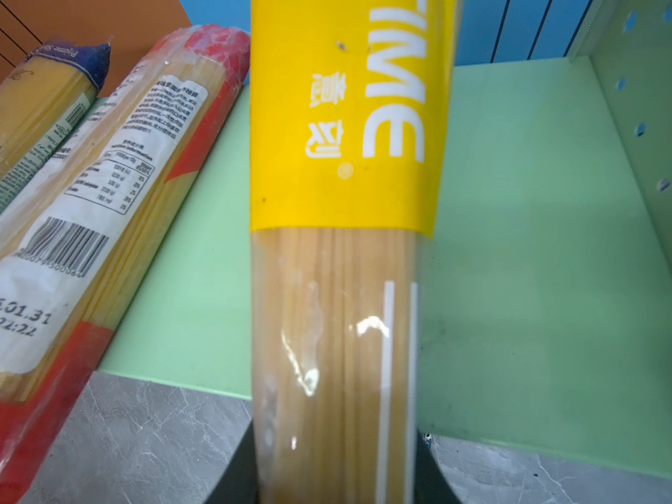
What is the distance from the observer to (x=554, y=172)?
13.7 cm

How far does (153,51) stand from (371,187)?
233 millimetres

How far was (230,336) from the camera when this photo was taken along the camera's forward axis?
134 mm

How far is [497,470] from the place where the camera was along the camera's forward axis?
1.030 feet

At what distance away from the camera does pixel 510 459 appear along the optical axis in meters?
0.32

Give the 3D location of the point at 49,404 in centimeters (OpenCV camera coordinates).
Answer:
(-11.9, 5.9, 12.1)

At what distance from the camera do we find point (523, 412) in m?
0.10

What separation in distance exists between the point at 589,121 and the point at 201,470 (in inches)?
19.48

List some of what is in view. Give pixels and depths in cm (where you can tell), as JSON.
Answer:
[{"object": "red-ended clear bag", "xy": [76, 227]}, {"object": "yellow bag", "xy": [338, 261]}, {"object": "blue-and-yellow ankara bag", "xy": [11, 122], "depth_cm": 20.2}]

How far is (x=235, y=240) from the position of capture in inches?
6.16

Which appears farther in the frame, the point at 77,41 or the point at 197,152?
the point at 77,41

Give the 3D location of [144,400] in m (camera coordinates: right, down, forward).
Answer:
(-0.277, 0.201, 0.420)

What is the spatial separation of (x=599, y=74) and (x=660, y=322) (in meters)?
0.13

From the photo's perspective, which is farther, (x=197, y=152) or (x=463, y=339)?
(x=197, y=152)

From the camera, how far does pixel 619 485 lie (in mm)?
292

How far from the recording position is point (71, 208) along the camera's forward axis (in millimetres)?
134

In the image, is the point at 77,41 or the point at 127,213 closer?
the point at 127,213

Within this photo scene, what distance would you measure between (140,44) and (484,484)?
608mm
